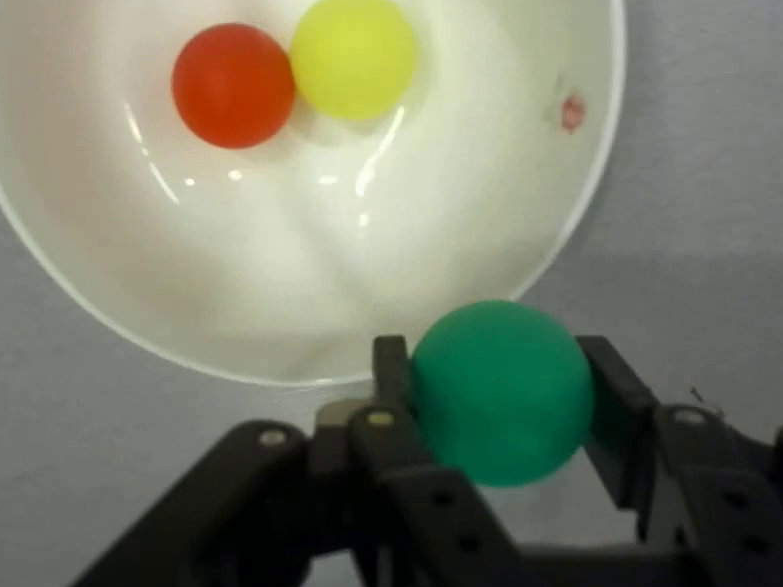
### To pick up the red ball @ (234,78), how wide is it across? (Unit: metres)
0.037 m

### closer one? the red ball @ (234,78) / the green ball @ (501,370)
The green ball

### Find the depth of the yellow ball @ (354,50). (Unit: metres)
0.221 m

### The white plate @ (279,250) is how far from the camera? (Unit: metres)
0.268 m

